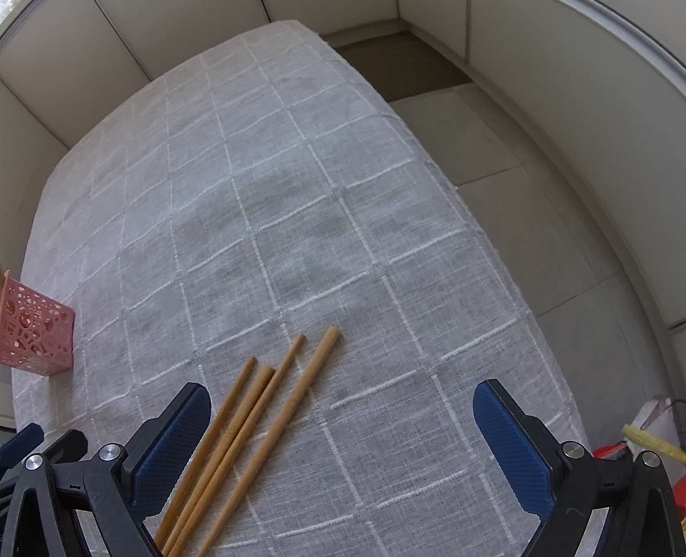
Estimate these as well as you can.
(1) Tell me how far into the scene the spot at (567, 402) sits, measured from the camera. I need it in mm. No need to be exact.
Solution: 155
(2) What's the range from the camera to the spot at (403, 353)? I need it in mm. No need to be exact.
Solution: 184
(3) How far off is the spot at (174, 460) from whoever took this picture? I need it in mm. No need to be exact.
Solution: 62
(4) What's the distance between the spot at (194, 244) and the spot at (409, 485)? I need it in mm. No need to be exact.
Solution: 237
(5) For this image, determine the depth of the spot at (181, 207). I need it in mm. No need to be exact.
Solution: 267
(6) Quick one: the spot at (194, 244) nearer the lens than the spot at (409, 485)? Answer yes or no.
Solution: no
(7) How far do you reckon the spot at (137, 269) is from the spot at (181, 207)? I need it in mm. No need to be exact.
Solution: 71
